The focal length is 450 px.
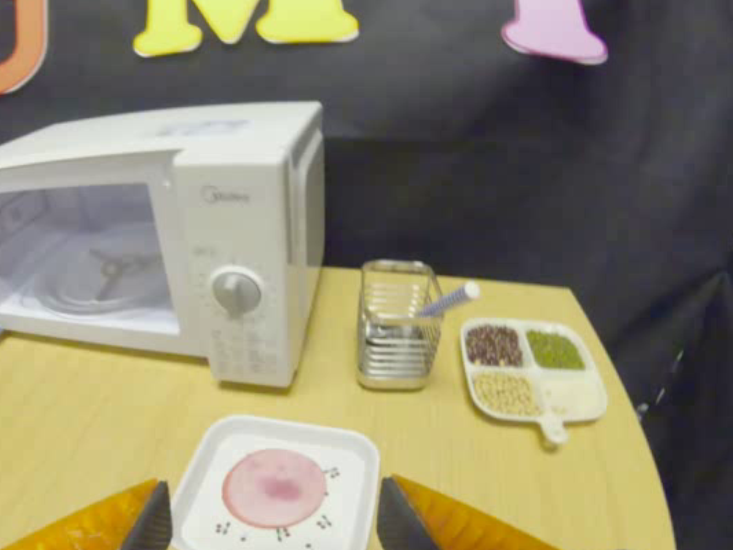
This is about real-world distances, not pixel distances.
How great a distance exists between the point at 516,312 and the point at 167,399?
45.8cm

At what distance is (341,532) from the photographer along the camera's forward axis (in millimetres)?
273

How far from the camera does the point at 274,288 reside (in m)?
0.338

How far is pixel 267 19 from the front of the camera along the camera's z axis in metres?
0.581

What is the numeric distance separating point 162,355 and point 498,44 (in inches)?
27.29

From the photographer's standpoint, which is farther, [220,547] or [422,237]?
[422,237]

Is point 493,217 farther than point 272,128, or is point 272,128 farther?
point 493,217

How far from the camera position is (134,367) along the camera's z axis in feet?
1.373

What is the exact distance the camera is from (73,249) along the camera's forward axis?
0.538 m

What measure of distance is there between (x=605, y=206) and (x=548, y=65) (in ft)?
0.922

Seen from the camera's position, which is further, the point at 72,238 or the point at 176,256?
the point at 72,238

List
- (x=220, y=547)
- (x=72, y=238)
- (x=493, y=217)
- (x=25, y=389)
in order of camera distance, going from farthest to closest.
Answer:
(x=493, y=217), (x=72, y=238), (x=25, y=389), (x=220, y=547)

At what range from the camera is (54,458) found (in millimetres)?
288

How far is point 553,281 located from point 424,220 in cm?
27.5

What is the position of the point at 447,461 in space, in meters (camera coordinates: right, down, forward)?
(0.078, 0.178, 0.347)

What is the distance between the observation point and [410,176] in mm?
701

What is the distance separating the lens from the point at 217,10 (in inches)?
22.08

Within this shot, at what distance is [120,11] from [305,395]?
747 mm

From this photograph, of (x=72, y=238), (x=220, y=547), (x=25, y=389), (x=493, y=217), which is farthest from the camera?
(x=493, y=217)

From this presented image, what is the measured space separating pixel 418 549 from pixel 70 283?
54.7cm

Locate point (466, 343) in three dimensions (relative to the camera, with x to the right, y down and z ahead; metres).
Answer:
(0.117, 0.085, 0.491)

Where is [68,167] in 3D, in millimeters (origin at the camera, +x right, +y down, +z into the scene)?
(-251, -117, 309)

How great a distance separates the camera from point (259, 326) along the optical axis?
0.359 meters
